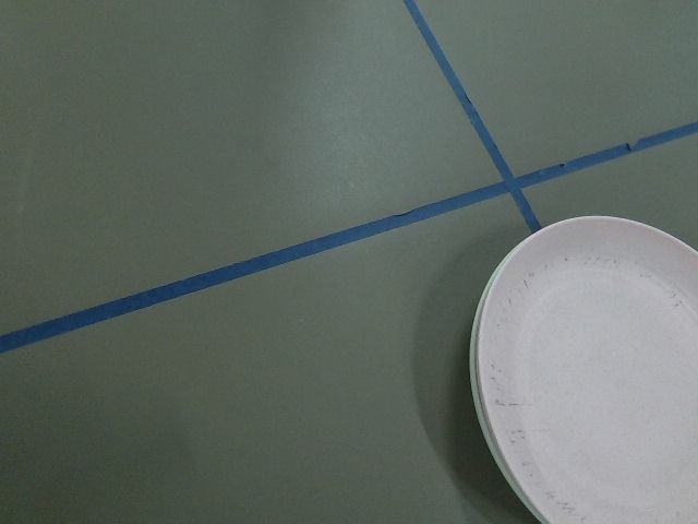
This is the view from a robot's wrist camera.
I want to know how far point (67,55) is from the camera. Report lengths in mm.
Answer: 359
Find the distance between point (170,507) and the camera. Report lengths in mm.
Answer: 279
What's the distance to point (103,401) from the camera position in mm?
Answer: 290
please estimate depth for point (60,90)
Report lengths in mm.
Answer: 349
What's the range from the camera to point (392,365) in mm?
Answer: 329
depth from camera for point (358,298)
Report lengths in mm.
Answer: 340
How far away does point (135,245) sit from the point where this was shot in mm?
Answer: 324
Say how far point (103,401) is from point (392,365). Report lengths in mm.
Answer: 174
